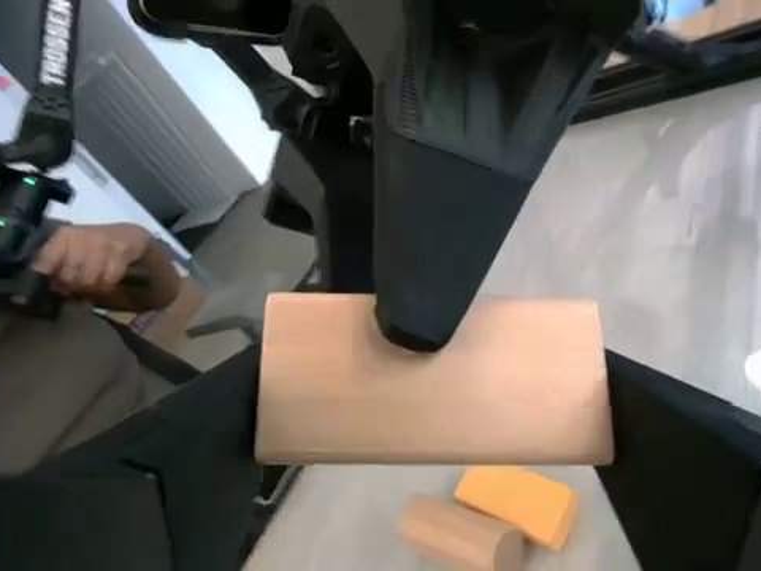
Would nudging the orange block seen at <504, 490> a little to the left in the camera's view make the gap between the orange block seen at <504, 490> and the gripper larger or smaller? smaller
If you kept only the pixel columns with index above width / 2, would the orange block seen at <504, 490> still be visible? yes
